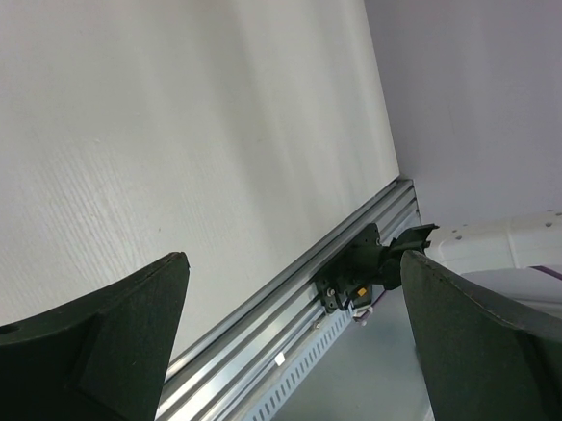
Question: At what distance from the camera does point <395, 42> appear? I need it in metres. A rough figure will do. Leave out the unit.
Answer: 0.74

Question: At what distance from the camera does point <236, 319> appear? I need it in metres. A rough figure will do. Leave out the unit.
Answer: 0.45

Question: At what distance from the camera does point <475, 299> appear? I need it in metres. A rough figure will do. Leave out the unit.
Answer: 0.09

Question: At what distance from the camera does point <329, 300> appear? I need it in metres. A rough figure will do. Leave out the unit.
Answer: 0.57

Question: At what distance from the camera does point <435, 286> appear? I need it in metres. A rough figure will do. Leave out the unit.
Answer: 0.11

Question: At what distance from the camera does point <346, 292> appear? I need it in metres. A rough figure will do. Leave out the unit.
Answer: 0.59

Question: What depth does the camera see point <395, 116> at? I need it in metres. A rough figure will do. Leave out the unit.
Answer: 0.80

